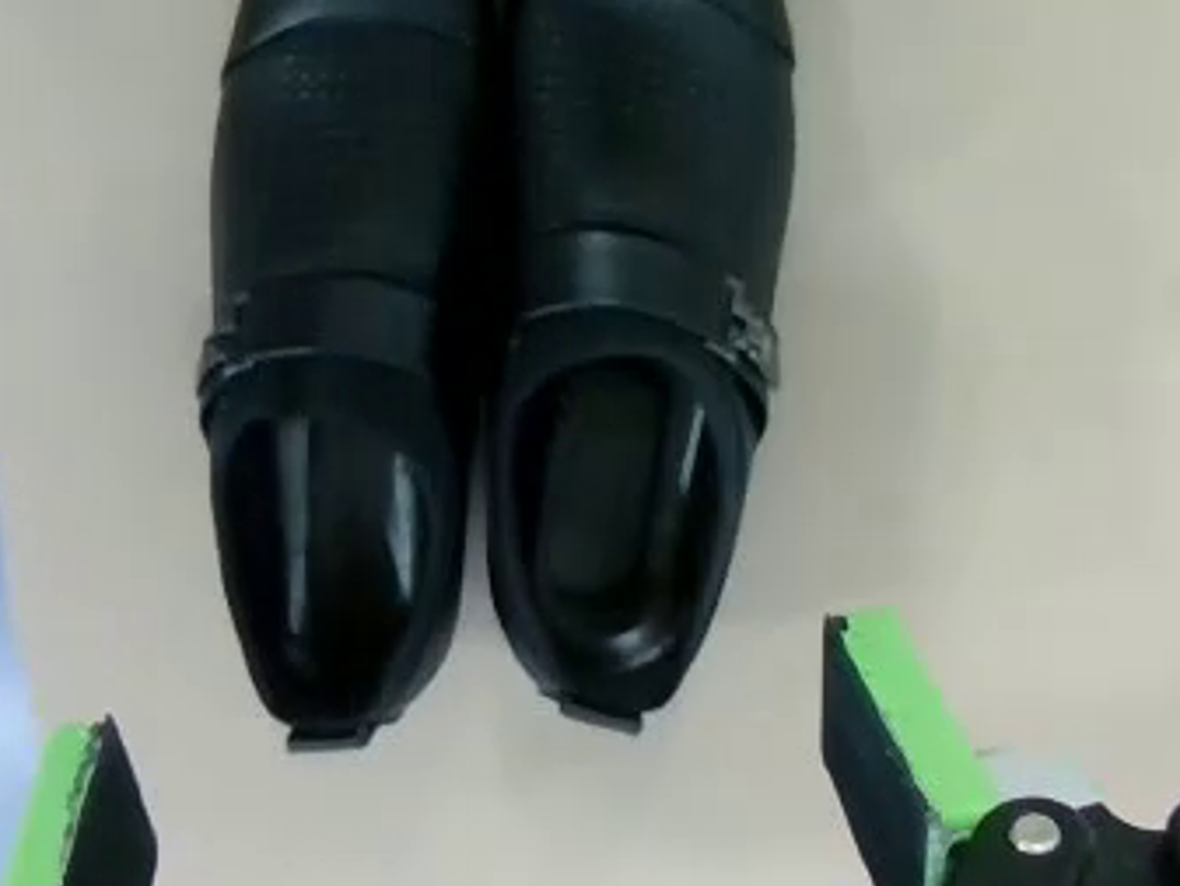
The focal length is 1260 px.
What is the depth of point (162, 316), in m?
0.425
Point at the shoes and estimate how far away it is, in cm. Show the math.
Location: (611, 148)
Opposite edges: (216, 244), (775, 275)
Size in pixels = sqrt((775 - 216)**2 + (275 - 244)**2) = 560 px
True size ~ 16.1 cm
Distance = focal length * true size / size in pixels = 1260 * 16.1 / 560 = 36.2 cm
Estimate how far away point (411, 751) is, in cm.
46.0
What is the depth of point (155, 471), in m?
0.440
